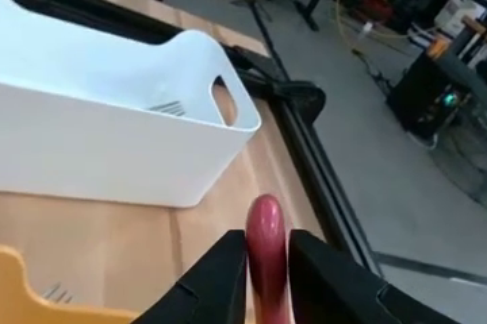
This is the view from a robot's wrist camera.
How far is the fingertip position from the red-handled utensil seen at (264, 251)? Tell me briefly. 0.011 metres.
